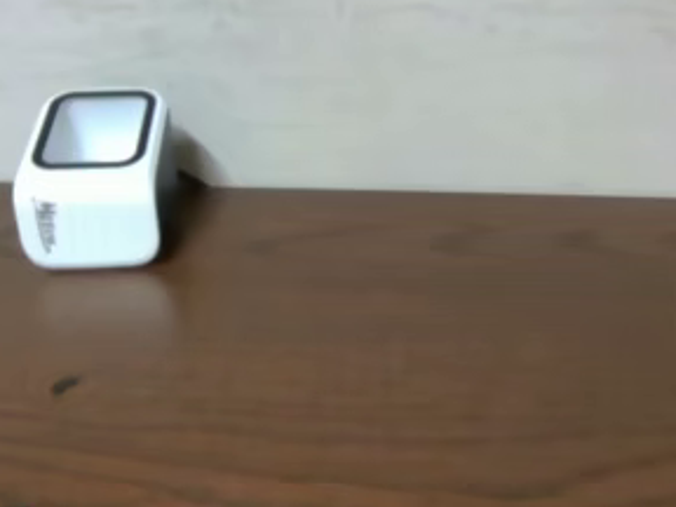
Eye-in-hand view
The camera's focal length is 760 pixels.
depth of pixel (26, 66)
Tell me briefly.
That's 629 mm.
distance camera pixel (64, 332)
Tell me briefly.
459 mm.
Pixel (235, 88) — depth? Tell me briefly.
The depth is 611 mm.
